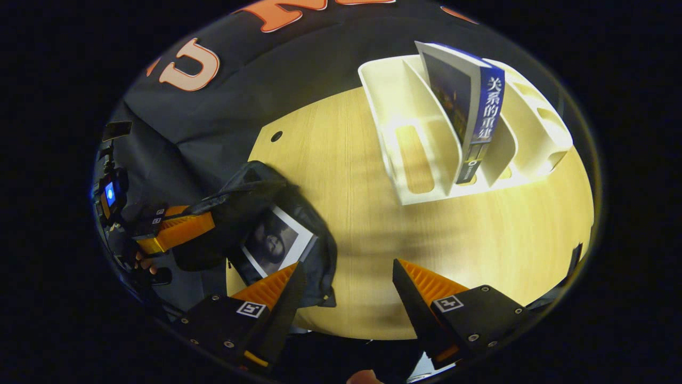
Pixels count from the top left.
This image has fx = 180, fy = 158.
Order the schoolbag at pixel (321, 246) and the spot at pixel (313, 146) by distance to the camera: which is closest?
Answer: That would be the schoolbag at pixel (321, 246).
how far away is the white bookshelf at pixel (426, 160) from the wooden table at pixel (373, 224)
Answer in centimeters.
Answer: approx 16.8 centimeters
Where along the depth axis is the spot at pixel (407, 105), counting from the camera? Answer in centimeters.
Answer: It's about 29.3 centimeters away.
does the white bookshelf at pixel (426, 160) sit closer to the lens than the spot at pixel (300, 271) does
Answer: nope
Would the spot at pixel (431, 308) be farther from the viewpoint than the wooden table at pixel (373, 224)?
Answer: nope
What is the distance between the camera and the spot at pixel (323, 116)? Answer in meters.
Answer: Close to 0.487 meters.
